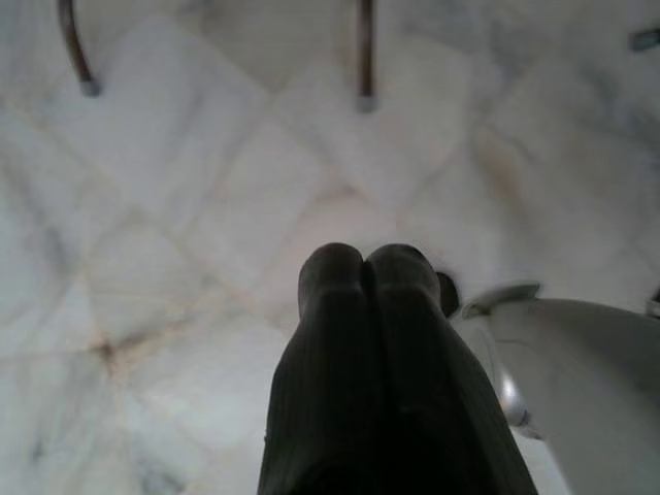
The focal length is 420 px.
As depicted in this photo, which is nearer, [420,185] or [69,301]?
[420,185]

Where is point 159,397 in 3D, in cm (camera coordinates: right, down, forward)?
(-28.1, 24.2, 69.4)

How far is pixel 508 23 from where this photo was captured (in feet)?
2.069

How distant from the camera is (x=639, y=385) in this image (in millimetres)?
181

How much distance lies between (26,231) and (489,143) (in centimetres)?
77.2

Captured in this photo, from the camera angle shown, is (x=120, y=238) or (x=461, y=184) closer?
(x=461, y=184)

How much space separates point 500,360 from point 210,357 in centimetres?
52.8

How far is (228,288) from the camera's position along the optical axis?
68.0cm

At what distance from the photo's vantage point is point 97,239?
710mm

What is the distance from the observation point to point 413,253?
0.110 metres

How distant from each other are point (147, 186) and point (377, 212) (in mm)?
378

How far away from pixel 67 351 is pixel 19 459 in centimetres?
20.5

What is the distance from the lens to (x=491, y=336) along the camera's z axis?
280mm

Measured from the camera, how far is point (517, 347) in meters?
0.244

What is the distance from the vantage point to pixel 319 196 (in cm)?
66.1

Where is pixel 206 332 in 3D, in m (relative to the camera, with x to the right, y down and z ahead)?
(-0.201, 0.134, 0.684)

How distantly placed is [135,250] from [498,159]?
0.589 meters

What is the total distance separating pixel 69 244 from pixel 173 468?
16.06 inches

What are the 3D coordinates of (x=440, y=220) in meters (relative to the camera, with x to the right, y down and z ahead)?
(0.162, -0.043, 0.637)

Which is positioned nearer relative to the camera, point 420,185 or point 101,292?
point 420,185

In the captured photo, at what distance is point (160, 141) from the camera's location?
2.287ft
